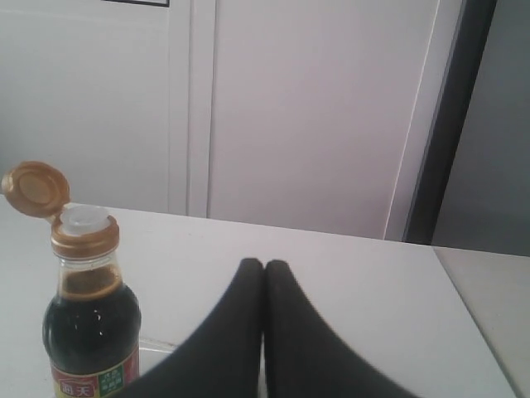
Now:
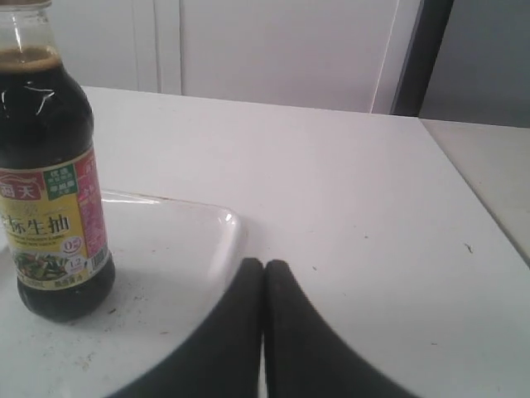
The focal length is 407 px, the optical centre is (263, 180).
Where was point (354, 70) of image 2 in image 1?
[368, 183]
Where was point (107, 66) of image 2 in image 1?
[139, 175]
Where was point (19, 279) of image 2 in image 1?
out of view
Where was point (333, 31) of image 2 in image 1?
[347, 148]
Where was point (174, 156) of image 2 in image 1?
[200, 292]
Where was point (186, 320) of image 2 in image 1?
out of view
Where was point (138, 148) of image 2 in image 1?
[167, 283]
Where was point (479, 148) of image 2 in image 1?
[490, 284]
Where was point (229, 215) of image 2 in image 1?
hidden
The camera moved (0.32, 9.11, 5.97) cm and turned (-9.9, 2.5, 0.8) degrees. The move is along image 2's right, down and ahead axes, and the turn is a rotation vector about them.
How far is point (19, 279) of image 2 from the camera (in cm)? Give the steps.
In image 1: out of view, so can't triangulate
Estimated depth ~ 29.1 cm
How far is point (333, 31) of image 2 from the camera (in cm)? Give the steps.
In image 1: (347, 148)
Lens distortion: small
Without the rotation = (347, 148) rotated by (9.9, -2.5, -0.8) degrees = (330, 75)
Parallax in y = 75 - 31 = 44 px
Pixels from centre = 75 - 180 = -105 px
Depth = (focal length * move down - pixels from centre * move ahead) / parallax = (407 * 9.11 - (-105) * 5.97) / 44 = (3707.77 - (-626.85)) / 44 = 4334.62 / 44 = 98.5 cm
